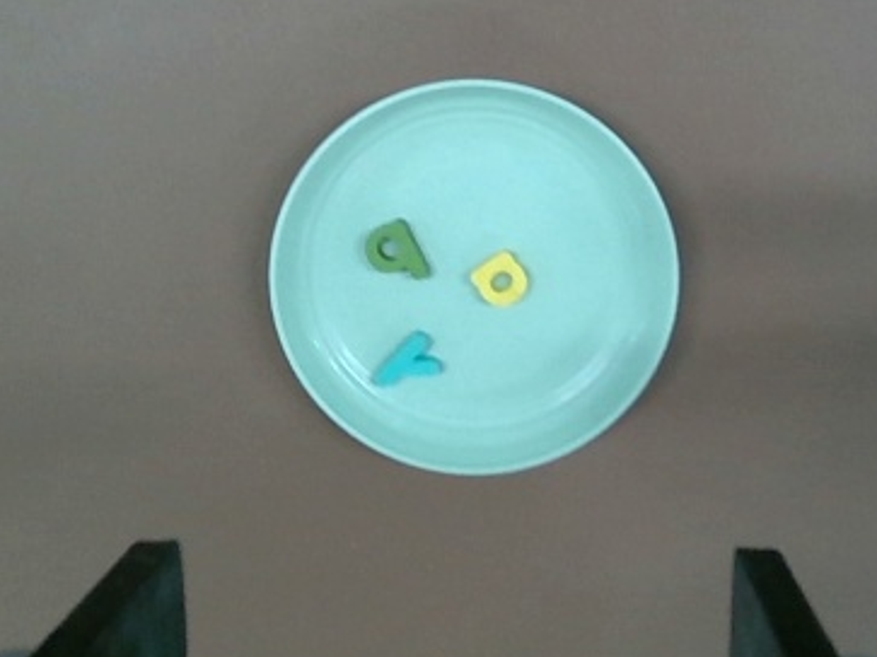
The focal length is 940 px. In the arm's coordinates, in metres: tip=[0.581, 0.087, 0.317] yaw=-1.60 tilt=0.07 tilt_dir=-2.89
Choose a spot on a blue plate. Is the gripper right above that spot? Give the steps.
Blue plate: at (460, 382)
Going straight down, the gripper lands at: (488, 237)
Offset right in the picture: about -0.017 m
Offset up in the picture: about -0.077 m
Picture right, in the arm's axes = (cos(yaw), sin(yaw)) = (cos(-1.60), sin(-1.60)) = (-0.029, -1.000)
Picture up, in the arm's axes = (-sin(yaw), cos(yaw)) = (1.000, -0.029)
Move = offset right * picture right + offset up * picture up = -0.017 * (-0.029, -1.000) + (-0.077) * (1.000, -0.029) = (-0.077, 0.019) m
New position = tip + move = (0.581, 0.087) + (-0.077, 0.019) = (0.504, 0.106) m
Length of the move = sqrt((-0.077)^2 + 0.019^2) = 0.079 m
Lined up (within 0.02 m)? 0.079 >= 0.02, so no
